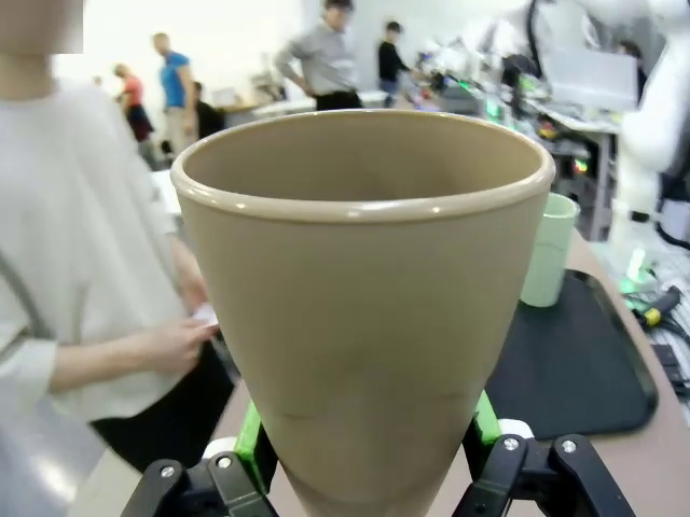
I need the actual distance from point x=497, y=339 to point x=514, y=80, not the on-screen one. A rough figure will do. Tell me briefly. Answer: ~91 cm
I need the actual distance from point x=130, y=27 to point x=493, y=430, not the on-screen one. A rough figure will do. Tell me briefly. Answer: ~503 cm
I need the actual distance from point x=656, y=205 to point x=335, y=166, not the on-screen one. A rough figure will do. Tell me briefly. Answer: ~94 cm
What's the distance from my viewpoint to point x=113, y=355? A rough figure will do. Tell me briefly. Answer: Somewhere near 48 cm.
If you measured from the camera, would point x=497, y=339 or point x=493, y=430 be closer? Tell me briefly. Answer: It looks like point x=497, y=339 is nearer.
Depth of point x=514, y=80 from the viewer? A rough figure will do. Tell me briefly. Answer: Maybe 79 cm.
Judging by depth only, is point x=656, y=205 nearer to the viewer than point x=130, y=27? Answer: yep
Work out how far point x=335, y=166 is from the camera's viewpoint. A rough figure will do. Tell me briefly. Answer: Roughly 12 cm from the viewpoint.
